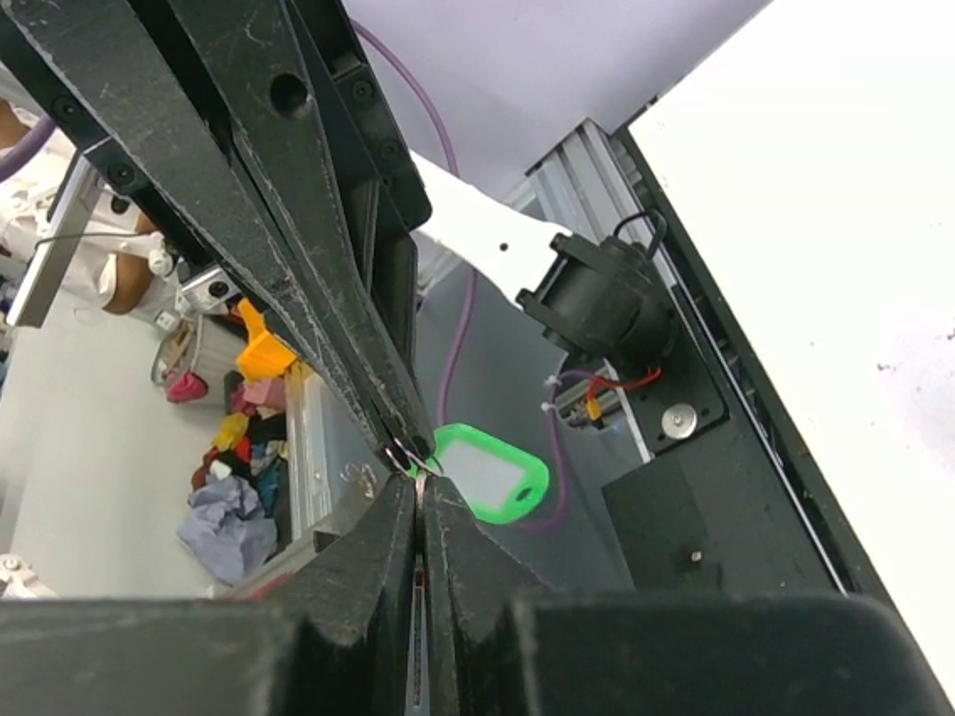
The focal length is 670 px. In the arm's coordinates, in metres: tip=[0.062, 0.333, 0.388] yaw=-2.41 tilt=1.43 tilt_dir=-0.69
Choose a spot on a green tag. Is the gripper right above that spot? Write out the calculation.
Green tag: pixel (504, 480)
Going straight down, the gripper lands at: (904, 648)
Offset right in the image ≈ -0.001 m
Offset up in the image ≈ 0.009 m
Image right, in the arm's axes = (cos(yaw), sin(yaw)) = (cos(-2.41), sin(-2.41)) = (-0.744, -0.668)
Image up, in the arm's axes = (-sin(yaw), cos(yaw)) = (0.668, -0.744)
Move = offset right × image right + offset up × image up = -0.001 × (-0.744, -0.668) + 0.009 × (0.668, -0.744) = (0.007, -0.006) m
New position = tip + move = (0.062, 0.333) + (0.007, -0.006) = (0.069, 0.327) m
Distance to move = √(0.007² + (-0.006)²) = 0.009 m
Lined up (within 0.02 m)? 0.009 < 0.02, so yes
